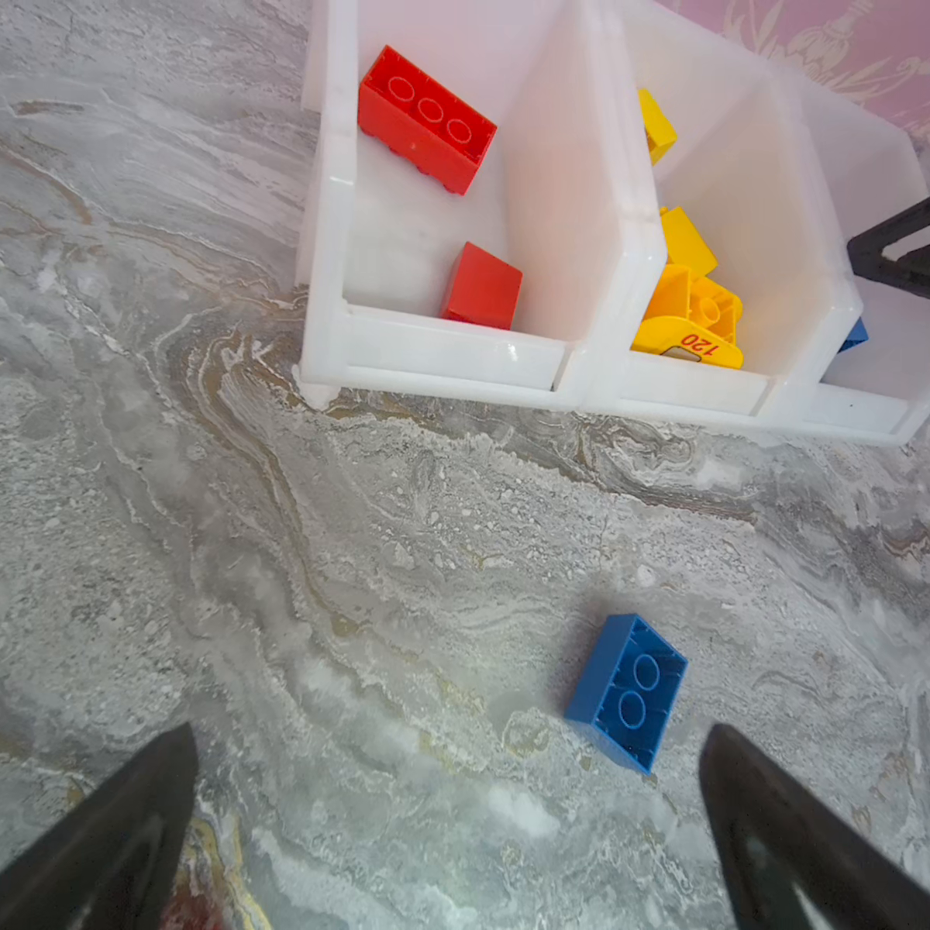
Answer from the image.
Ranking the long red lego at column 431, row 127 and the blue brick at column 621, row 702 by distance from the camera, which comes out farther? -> The long red lego.
